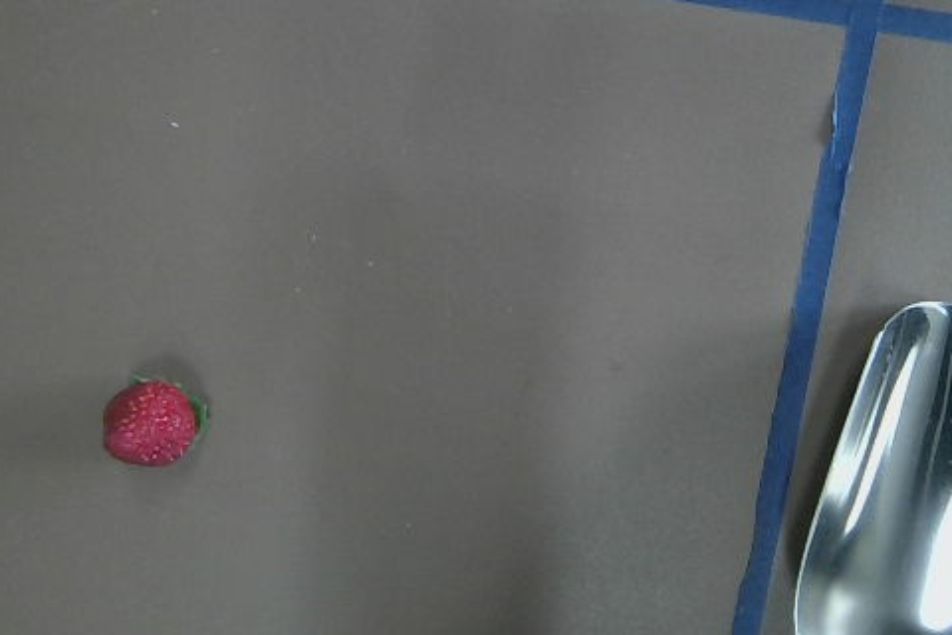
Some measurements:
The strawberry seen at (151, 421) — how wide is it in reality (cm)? 3.1 cm.
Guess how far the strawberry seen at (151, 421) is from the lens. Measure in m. 0.319 m.
